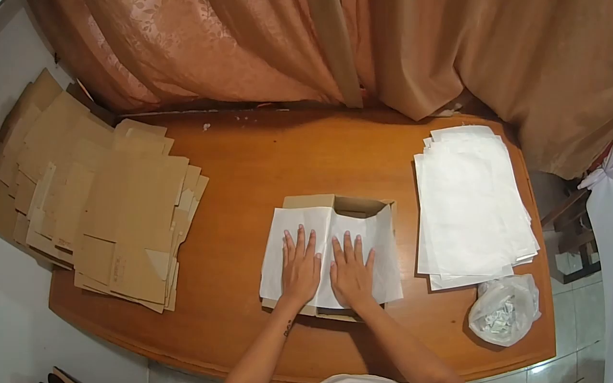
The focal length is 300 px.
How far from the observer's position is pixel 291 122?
89.5 cm

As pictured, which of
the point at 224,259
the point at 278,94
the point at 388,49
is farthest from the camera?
the point at 278,94

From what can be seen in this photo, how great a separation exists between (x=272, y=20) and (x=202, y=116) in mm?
473

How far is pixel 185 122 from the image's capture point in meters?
0.930

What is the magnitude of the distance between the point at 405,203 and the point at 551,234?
131.3 cm

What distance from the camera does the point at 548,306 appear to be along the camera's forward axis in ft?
1.795

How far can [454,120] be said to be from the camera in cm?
85.2

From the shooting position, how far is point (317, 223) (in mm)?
654

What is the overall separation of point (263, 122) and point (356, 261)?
517mm

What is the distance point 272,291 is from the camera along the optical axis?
24.65 inches

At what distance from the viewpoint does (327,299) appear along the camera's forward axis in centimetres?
58.1

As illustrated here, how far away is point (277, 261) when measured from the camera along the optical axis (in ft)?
2.110

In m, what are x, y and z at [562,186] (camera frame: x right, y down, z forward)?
(1.612, 0.008, 1.371)

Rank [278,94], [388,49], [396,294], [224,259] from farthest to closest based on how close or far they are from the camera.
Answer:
[278,94] > [224,259] > [388,49] > [396,294]

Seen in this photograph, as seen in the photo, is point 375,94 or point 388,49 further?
point 375,94

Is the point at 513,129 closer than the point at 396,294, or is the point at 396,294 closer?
the point at 396,294

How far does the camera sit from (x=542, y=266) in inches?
23.65

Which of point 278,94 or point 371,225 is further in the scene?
point 278,94

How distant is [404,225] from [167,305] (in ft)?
2.146

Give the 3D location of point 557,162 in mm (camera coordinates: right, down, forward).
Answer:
(902, -87, 788)

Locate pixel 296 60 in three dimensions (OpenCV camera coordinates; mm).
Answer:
(-30, -321, 681)

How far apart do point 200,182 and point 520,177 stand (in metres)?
0.944

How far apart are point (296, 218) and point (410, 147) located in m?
0.404
